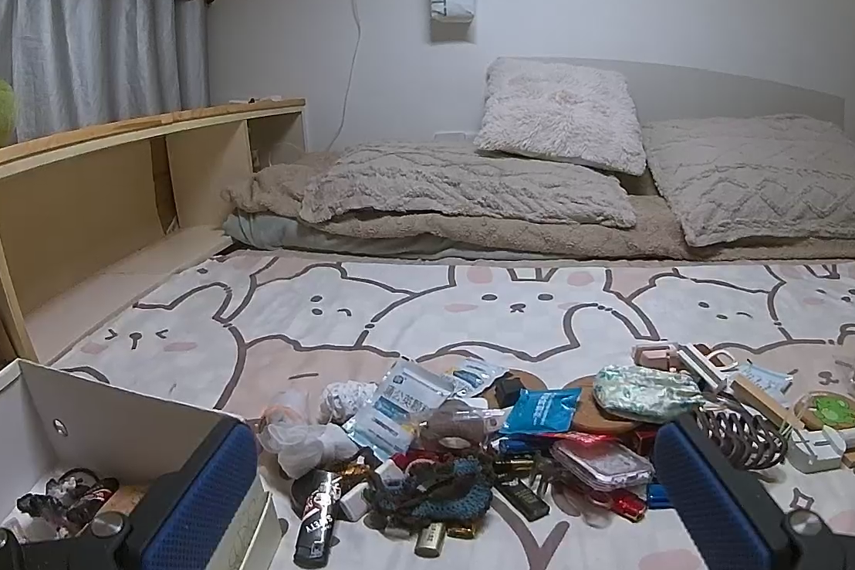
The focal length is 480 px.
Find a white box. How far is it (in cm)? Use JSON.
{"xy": [71, 412], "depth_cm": 29.3}
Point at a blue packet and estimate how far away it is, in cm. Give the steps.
Location: (540, 410)
Endpoints: (509, 413), (575, 411)
Size in pixels = sqrt((575 - 509)^2 + (413 - 411)^2) = 66 px
True size ≈ 6.2 cm
Depth = focal length * true size / size in pixels = 480 * 6.2 / 66 = 45.1 cm
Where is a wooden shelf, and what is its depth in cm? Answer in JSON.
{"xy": [71, 188], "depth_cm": 70.7}
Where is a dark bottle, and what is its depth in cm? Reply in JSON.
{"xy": [319, 517], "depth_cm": 31.5}
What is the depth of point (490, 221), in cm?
89.3
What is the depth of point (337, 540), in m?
0.318
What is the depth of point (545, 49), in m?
1.148
